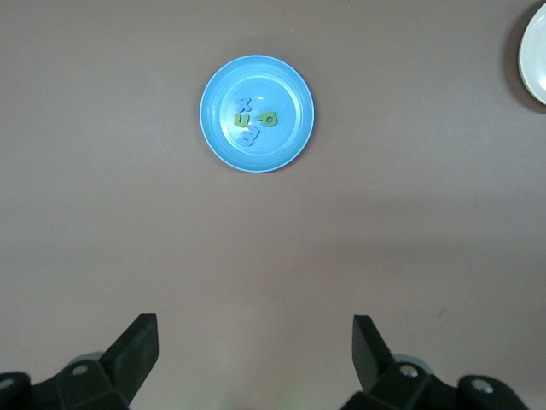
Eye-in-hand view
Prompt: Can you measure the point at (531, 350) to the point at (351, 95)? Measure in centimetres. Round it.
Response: 62 cm.

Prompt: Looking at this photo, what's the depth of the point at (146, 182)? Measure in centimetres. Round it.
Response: 62 cm.

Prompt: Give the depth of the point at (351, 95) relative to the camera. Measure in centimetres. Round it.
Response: 59 cm.

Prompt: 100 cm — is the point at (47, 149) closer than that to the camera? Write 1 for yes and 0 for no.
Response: 1

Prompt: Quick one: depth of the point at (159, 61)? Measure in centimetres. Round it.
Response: 59 cm.

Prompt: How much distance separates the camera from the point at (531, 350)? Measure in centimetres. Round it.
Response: 66 cm.

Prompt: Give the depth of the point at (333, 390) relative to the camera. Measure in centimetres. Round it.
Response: 68 cm.

